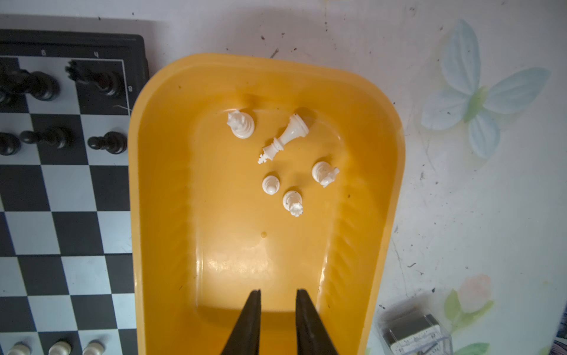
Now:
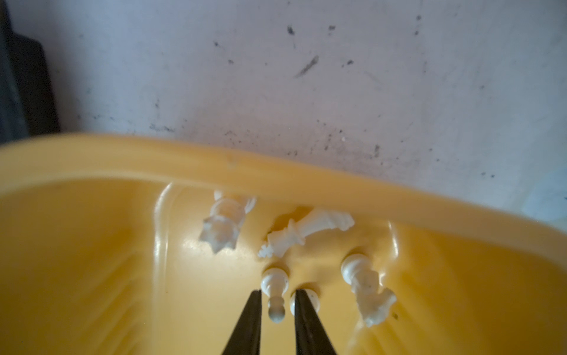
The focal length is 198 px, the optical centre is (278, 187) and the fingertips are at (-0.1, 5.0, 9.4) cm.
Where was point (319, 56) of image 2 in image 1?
[279, 48]
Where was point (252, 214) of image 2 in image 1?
[251, 139]
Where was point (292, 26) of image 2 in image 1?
[263, 36]
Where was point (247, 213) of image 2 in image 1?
[248, 138]
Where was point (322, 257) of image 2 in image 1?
[298, 167]
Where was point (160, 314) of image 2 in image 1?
[200, 216]
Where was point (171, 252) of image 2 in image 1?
[208, 167]
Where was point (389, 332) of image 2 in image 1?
[348, 209]
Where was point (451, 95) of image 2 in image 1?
[354, 58]
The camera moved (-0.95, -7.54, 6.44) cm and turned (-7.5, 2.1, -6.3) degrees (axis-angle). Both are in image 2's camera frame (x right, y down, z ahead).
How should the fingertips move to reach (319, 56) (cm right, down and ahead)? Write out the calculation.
In image 1: (279, 48)
Lens distortion: small, but non-square pixels can throw off triangulation
Depth by eye ≈ 8.3 cm
Right of the camera ≈ 1.8 cm
Down from the camera ≈ -5.1 cm
From the fingertips = (right, down, depth) - fingertips = (1.8, -5.1, 8.3) - (-0.1, 5.0, 9.4) = (1.9, -10.1, -1.1) cm
Is that point where the fingertips would close? no
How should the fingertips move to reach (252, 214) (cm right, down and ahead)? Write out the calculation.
In image 1: (251, 139)
Lens distortion: small, but non-square pixels can throw off triangulation
Depth by eye ≈ 9.9 cm
Right of the camera = (x - centre x) × depth / focal length = (252 - 278) × 9.9 / 198 = -1.3 cm
Down from the camera = (y - centre y) × depth / focal length = (214 - 187) × 9.9 / 198 = 1.4 cm
From the fingertips = (right, down, depth) - fingertips = (-1.3, 1.4, 9.9) - (-0.1, 5.0, 9.4) = (-1.2, -3.6, 0.5) cm
Is that point where the fingertips would close? no
